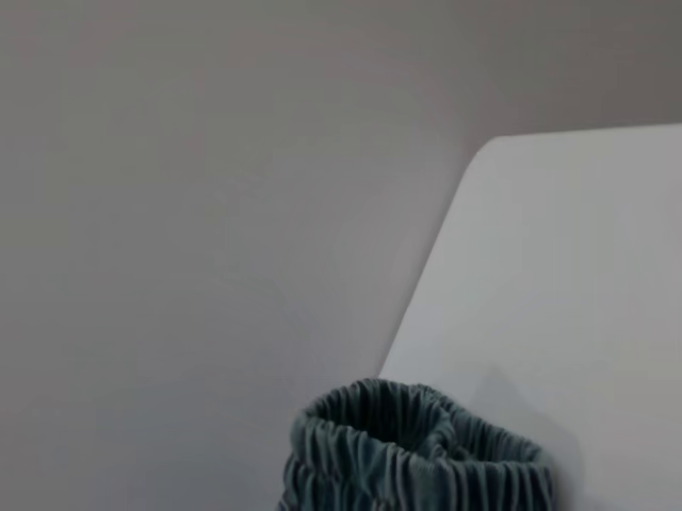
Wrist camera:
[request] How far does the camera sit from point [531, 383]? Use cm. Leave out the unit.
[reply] 28
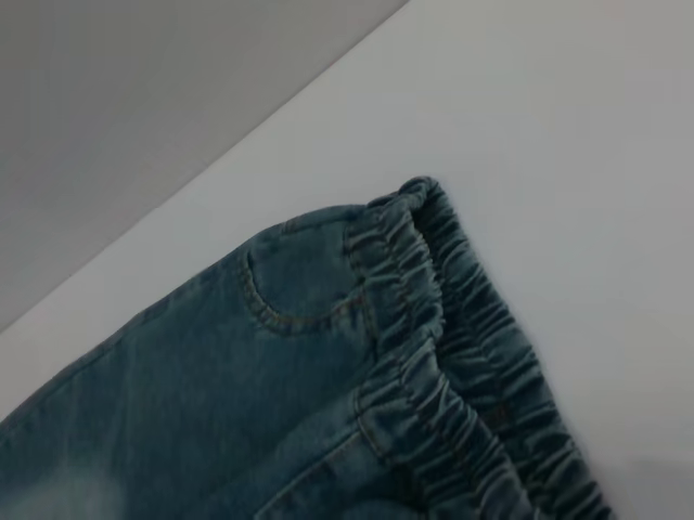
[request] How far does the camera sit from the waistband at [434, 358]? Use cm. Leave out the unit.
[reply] 27
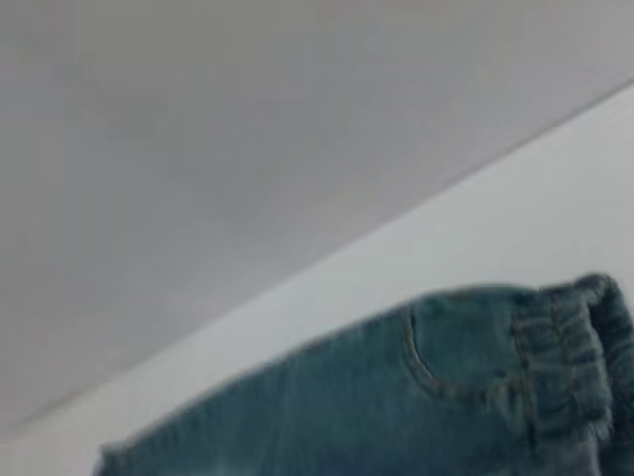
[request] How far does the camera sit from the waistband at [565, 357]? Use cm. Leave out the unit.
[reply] 29
